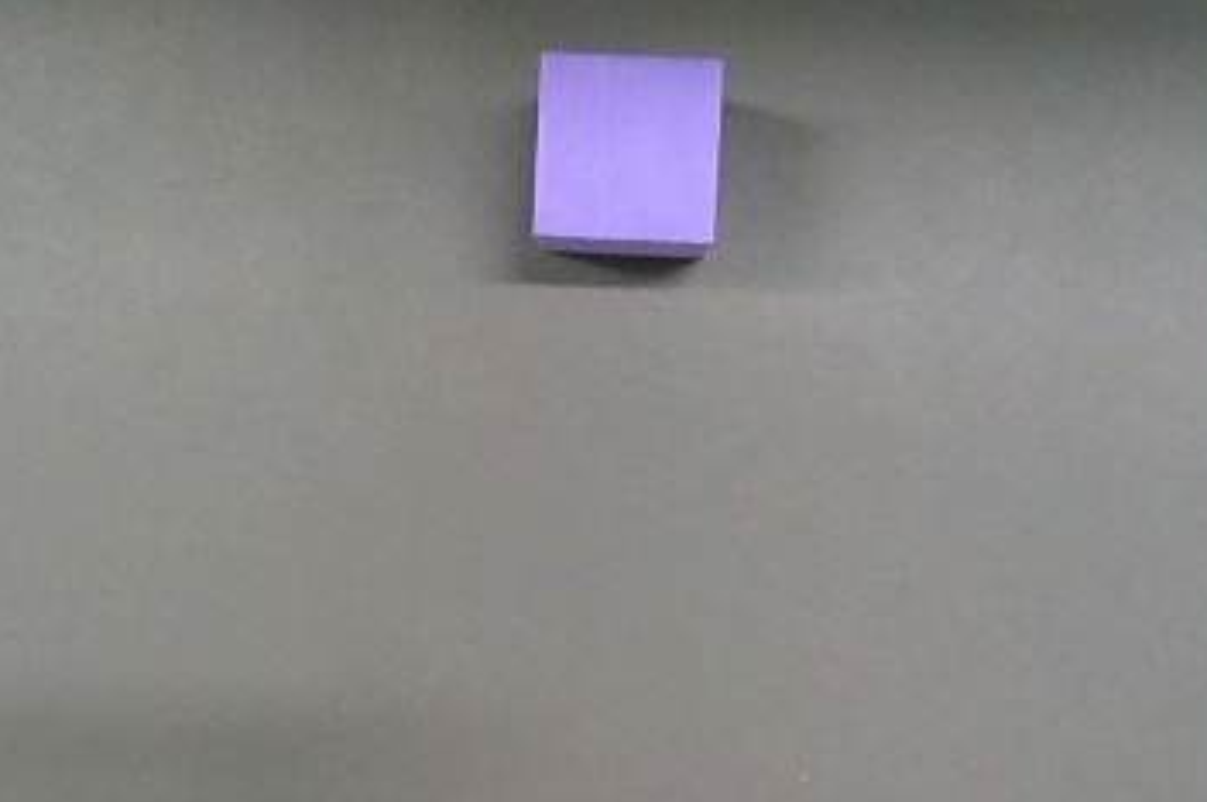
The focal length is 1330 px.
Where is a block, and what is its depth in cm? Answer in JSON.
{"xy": [629, 162], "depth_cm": 44.6}
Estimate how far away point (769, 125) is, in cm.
49.6
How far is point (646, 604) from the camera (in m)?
0.526
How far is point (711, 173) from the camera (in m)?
0.445
